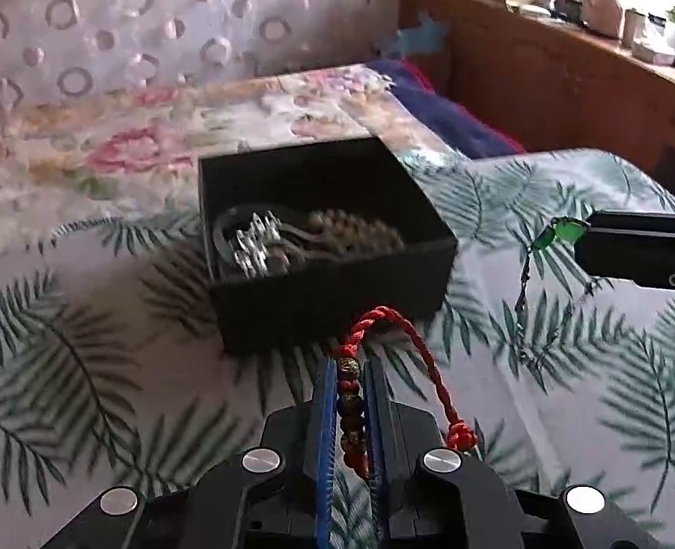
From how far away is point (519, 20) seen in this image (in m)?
1.42

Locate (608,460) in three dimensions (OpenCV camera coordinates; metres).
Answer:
(0.138, 0.098, 0.193)

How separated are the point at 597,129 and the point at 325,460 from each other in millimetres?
1557

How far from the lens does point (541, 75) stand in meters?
1.42

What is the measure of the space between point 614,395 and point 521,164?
0.854 ft

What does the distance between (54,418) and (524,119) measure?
1.74 metres

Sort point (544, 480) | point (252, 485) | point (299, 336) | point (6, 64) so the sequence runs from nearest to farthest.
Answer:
point (252, 485)
point (544, 480)
point (299, 336)
point (6, 64)

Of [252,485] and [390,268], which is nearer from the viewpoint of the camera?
[252,485]

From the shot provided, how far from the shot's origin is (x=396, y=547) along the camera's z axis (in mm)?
65

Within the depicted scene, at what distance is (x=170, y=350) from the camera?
24.4 cm

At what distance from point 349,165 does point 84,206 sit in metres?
0.72

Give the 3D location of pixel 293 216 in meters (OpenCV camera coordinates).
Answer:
(-0.030, -0.040, 0.318)

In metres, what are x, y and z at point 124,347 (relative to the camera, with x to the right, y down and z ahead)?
(-0.123, 0.042, 0.243)

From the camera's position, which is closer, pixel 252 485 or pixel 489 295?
pixel 252 485

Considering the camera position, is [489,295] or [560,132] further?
[560,132]

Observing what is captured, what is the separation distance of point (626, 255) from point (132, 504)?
0.510 ft

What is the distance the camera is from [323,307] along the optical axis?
9.17 inches

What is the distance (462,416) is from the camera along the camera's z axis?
8.59 inches

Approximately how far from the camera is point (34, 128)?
105.7cm

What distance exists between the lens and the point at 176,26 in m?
1.70

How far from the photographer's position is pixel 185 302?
27.2 cm

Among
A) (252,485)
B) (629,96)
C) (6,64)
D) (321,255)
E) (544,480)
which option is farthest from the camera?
(6,64)

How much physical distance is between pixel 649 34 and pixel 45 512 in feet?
5.89
